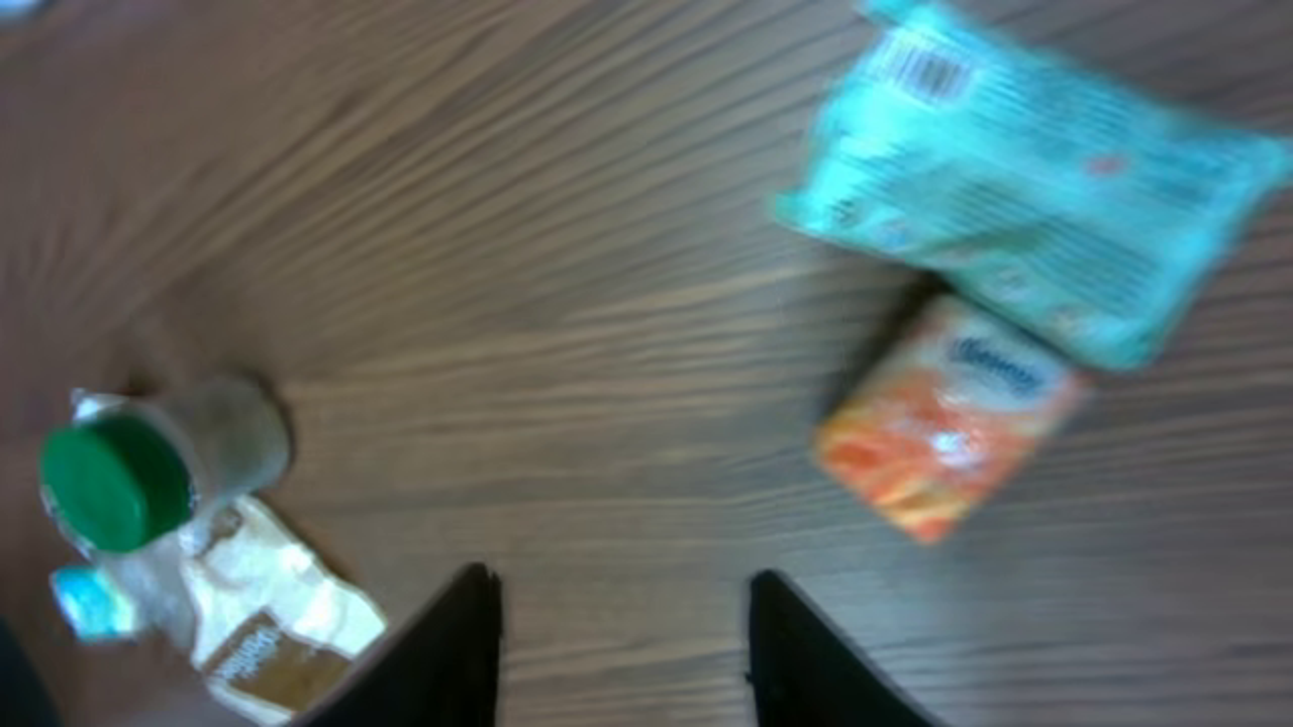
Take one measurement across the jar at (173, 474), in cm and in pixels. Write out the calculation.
Real span ≈ 6.2 cm
Edges: (142, 400), (192, 519)
Apparent span = √((192 - 142)² + (519 - 400)²) = 129 px
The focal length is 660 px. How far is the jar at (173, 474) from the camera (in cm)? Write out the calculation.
Distance from the camera = focal length × real span / apparent span = 660 × 6.2 / 129 = 31.7 cm
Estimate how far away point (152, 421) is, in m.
0.306
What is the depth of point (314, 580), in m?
0.379
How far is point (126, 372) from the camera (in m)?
0.403
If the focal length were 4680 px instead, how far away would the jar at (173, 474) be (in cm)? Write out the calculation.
Distance from the camera = focal length × real span / apparent span = 4680 × 6.2 / 129 = 224.9 cm
